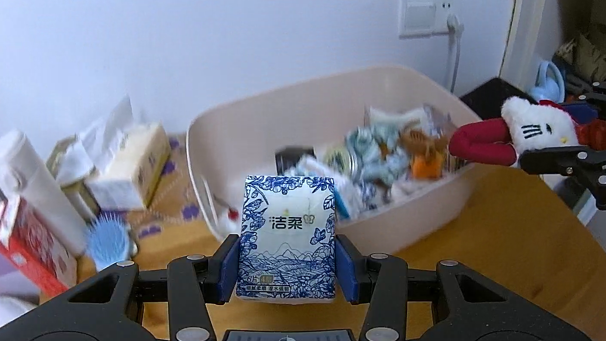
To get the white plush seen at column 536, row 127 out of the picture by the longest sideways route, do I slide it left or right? Left
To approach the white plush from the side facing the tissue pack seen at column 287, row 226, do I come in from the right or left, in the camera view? Left
